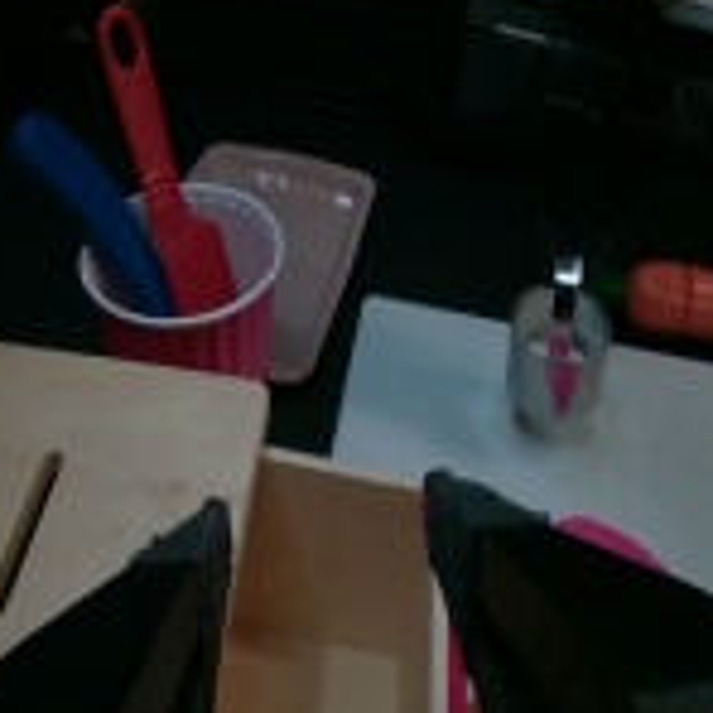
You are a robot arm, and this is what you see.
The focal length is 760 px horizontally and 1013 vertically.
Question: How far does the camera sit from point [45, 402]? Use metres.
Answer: It's about 0.280 m away.

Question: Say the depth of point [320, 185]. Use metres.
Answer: The camera is 0.602 m from point [320, 185].

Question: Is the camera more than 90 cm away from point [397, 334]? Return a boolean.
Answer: False

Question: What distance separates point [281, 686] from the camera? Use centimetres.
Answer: About 32.5 cm.

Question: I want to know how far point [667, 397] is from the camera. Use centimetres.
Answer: 47.3 cm or so.

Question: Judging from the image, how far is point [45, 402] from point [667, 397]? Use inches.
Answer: The distance is about 14.4 in.

